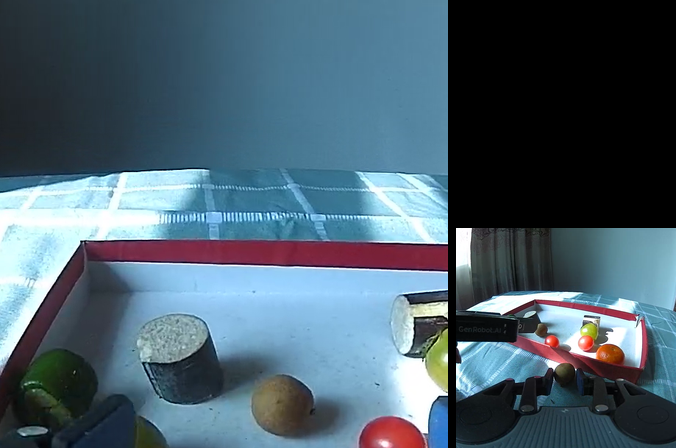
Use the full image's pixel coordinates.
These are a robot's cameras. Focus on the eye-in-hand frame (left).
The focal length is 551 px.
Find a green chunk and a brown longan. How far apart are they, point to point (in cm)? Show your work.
Green chunk: at (57, 390), depth ≈ 21.0 cm
Brown longan: at (282, 404), depth ≈ 22.6 cm
Gap in the image plane ≈ 9.3 cm
Depth gap = 22.6 − 21.0 = 1.6 cm
Straight-line distance = √(gap in the image plane² + depth gap²) = √(9.3² + 1.6²) = 9.4 cm
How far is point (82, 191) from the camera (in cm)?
52.2
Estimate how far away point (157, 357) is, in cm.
23.2
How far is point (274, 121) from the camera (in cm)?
110.7
